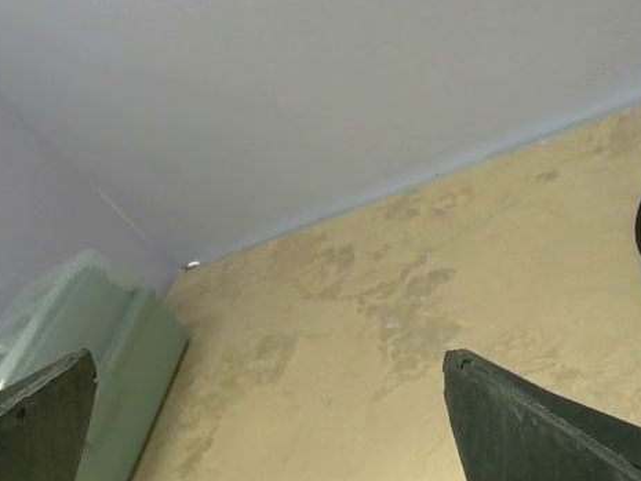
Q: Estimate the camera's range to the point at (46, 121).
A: Roughly 991 millimetres from the viewpoint.
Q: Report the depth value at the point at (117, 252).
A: The depth is 1084 millimetres.
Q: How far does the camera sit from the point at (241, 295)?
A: Approximately 917 millimetres.
